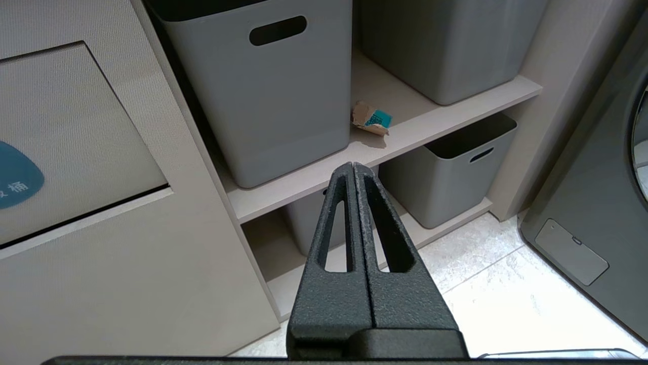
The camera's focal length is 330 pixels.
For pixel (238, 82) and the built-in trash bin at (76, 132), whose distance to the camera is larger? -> Pixel (238, 82)
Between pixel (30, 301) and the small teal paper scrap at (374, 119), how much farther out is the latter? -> 24.1 centimeters
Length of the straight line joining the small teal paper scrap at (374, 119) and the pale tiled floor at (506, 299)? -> 61.5 centimeters
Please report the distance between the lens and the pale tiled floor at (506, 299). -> 87.6 centimeters
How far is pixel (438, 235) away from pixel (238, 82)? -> 77.8 centimeters
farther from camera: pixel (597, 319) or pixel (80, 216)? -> Pixel (597, 319)
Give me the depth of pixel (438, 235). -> 100.0 centimeters
